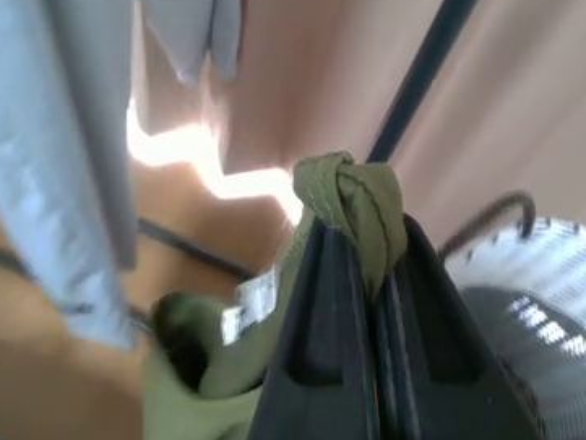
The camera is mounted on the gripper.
Which object lies further away from the lens, the surface at (67,216) or the surface at (200,153)?
Answer:
Of the surface at (67,216) and the surface at (200,153), the one farther from the camera is the surface at (200,153).
Which object lies further away from the lens, the surface at (197,151) or the surface at (539,81)?
Answer:
Of the surface at (197,151) and the surface at (539,81), the one farther from the camera is the surface at (197,151).
Which object lies further away from the lens, the surface at (93,161) or the surface at (421,12)?
Answer:
Of the surface at (93,161) and the surface at (421,12), the one farther from the camera is the surface at (421,12).
How far is the surface at (270,116) from where the picture was taken?
Answer:
The surface at (270,116) is at a depth of 893 mm.
What's the length of the vector from the surface at (270,116) to the surface at (93,161)?
Answer:
The Euclidean distance from the surface at (270,116) to the surface at (93,161) measures 480 mm.
